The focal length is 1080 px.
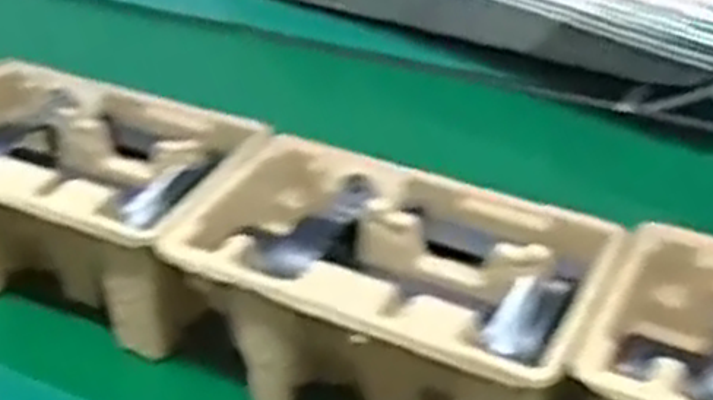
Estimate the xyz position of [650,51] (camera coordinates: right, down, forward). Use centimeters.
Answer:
(23.9, -12.1, 91.1)

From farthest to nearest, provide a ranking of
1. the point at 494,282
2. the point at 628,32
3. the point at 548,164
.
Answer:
the point at 548,164, the point at 628,32, the point at 494,282

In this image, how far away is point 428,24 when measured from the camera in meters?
1.055

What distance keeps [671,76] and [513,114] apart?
14.4 centimetres

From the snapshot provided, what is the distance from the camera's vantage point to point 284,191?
68.6 centimetres

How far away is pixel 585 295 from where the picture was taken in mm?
569

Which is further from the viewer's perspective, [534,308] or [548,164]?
[548,164]

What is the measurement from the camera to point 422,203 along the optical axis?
65.1 cm

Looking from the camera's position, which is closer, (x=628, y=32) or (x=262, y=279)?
(x=262, y=279)

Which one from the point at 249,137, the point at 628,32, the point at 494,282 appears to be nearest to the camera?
the point at 494,282

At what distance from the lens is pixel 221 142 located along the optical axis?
0.688 metres

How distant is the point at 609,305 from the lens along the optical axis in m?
0.551

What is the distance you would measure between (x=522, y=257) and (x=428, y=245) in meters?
0.064

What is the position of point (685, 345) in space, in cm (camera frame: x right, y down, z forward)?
(17.8, 7.9, 60.6)

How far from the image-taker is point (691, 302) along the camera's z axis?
60.8 cm

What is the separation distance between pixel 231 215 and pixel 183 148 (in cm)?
7.4

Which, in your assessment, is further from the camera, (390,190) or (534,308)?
(390,190)

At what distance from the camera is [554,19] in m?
0.955

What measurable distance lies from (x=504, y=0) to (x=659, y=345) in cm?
47.5

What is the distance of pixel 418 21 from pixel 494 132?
0.431ft

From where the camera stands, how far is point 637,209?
1012 millimetres

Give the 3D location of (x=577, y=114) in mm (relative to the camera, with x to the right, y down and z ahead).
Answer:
(195, -76, 984)

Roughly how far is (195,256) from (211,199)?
65 millimetres
